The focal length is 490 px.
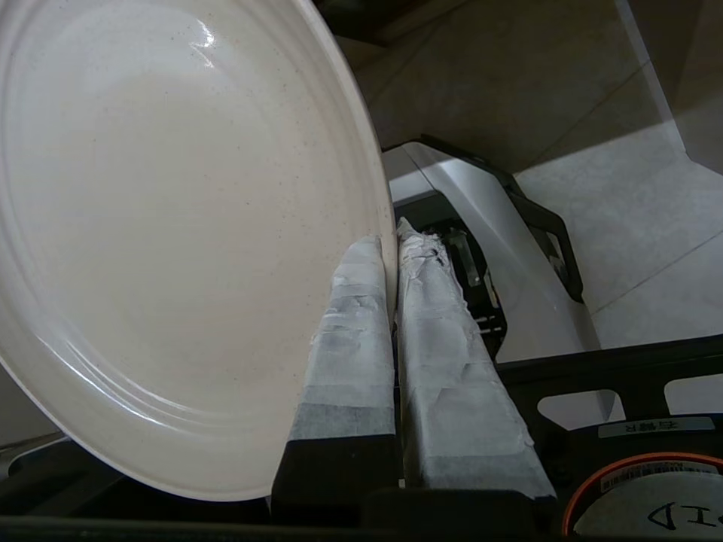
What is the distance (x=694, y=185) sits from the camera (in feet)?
2.896

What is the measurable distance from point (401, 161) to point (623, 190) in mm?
454

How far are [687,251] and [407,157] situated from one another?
0.580m

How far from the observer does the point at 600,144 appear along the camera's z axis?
0.909 meters

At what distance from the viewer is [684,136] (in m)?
0.794

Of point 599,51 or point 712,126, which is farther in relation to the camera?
point 599,51

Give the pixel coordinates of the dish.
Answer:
(137, 226)

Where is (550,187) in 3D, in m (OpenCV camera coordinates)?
(0.373, -0.166, 0.969)

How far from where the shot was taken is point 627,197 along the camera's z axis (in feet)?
3.046

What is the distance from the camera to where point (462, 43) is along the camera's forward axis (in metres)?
0.920

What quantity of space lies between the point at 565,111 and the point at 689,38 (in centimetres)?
33.0

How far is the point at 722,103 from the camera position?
0.561 m

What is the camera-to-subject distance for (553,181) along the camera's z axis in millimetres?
963

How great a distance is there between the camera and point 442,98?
3.158ft

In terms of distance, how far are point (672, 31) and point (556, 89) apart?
27.7 centimetres

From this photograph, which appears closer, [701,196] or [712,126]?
[712,126]

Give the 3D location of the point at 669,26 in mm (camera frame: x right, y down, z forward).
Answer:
(393, -313, 626)
